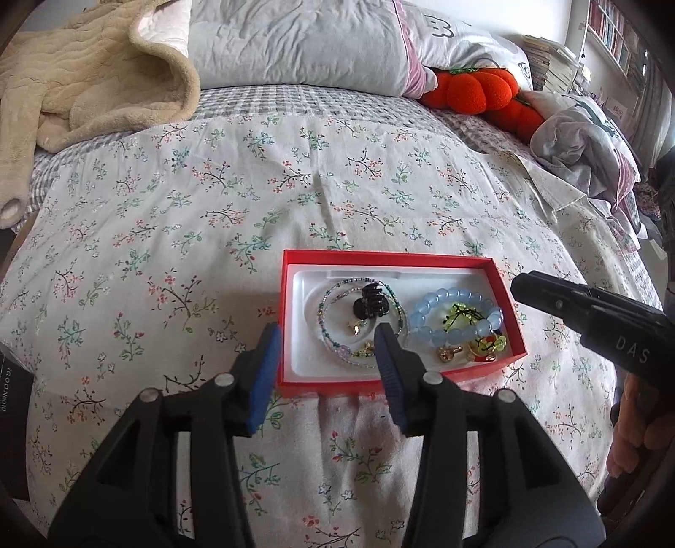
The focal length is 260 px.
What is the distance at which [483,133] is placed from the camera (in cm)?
51.6

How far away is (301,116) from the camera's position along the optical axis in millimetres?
361

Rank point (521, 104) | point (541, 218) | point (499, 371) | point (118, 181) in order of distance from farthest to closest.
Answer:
1. point (521, 104)
2. point (541, 218)
3. point (118, 181)
4. point (499, 371)

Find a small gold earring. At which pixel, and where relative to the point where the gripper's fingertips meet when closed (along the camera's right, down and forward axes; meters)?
(355,329), offset (0.020, 0.008, 0.041)

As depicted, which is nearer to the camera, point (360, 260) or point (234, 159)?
point (360, 260)

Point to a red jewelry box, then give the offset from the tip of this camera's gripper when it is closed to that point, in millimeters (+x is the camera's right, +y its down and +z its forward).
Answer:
[291, 270], offset (-24, -32, 53)

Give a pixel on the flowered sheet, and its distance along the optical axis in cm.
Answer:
[211, 202], 29.9 cm

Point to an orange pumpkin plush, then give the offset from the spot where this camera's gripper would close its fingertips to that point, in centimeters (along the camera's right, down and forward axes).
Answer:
[477, 89], offset (42.6, -53.3, 38.2)

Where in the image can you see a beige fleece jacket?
[85,76]

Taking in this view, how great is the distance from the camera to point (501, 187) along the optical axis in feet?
1.27

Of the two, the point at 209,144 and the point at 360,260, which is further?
the point at 209,144

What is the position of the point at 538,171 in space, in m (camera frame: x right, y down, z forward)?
(0.443, -0.197, 0.379)

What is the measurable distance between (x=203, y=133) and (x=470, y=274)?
1.294 ft

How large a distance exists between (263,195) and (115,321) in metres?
0.23

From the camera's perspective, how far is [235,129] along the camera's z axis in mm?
335

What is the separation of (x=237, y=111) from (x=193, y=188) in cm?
16.4

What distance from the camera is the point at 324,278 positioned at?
0.19 metres

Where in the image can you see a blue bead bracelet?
(439, 302)

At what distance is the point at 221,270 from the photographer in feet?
0.73

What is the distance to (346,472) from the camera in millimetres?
141

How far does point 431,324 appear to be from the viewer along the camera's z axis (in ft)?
0.57

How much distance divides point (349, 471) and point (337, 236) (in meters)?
0.21

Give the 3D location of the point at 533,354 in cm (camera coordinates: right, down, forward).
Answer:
(21.9, 9.4, 19.9)
